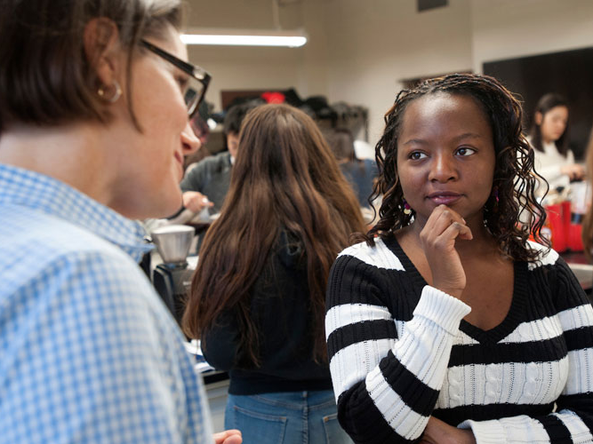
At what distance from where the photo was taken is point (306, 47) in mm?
9477

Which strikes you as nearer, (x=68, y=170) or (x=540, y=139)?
(x=68, y=170)

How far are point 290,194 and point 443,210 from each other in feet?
2.41

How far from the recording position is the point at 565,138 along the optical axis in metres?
4.76

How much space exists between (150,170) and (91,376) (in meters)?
0.27

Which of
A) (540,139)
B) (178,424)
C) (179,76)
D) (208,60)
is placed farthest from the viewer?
(208,60)

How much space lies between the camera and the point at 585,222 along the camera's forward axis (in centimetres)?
286

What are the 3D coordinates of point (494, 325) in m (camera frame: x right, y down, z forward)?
(0.34, 0.18, 1.17)

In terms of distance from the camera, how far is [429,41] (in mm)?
7980

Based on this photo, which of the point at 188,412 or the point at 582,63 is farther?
the point at 582,63

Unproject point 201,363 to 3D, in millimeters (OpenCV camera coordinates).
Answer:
(-330, 492, 2334)

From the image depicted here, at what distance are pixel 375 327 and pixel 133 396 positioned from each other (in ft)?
2.20

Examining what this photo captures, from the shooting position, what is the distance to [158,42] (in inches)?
29.7

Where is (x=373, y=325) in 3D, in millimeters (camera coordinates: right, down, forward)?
(133, 178, 1158)

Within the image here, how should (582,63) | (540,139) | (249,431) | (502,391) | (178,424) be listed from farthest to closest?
(582,63) > (540,139) > (249,431) > (502,391) > (178,424)

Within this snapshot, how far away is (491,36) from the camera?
6.89 meters

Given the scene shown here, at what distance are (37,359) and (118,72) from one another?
0.31 m

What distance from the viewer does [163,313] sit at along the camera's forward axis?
62cm

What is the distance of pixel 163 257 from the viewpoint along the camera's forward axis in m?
2.73

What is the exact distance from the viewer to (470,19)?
24.3 feet

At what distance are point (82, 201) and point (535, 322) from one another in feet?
2.73

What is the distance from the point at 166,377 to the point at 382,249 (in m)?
0.72

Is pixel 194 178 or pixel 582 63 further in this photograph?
pixel 582 63
